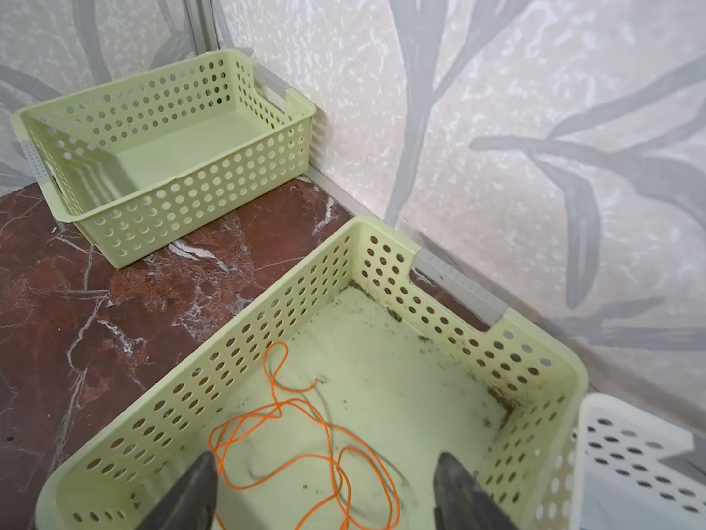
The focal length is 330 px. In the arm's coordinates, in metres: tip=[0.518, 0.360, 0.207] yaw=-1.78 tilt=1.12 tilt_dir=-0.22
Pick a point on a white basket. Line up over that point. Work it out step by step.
White basket: pixel (670, 521)
Going straight down, the gripper lands at: (312, 516)
Offset right in the image ≈ 0.267 m
Offset up in the image ≈ -0.006 m
Image right, in the arm's axes = (cos(yaw), sin(yaw)) = (cos(-1.78), sin(-1.78)) = (-0.208, -0.978)
Image up, in the arm's axes = (-sin(yaw), cos(yaw)) = (0.978, -0.208)
Move = offset right * image right + offset up * image up = 0.267 * (-0.208, -0.978) + (-0.006) * (0.978, -0.208) = (-0.061, -0.260) m
Target = tip + move = (0.518, 0.360) + (-0.061, -0.260) = (0.457, 0.100) m
Distance to move = sqrt((-0.061)^2 + (-0.260)^2) = 0.267 m
Lined up to begin with (within 0.02 m)? 0.267 >= 0.02, so no
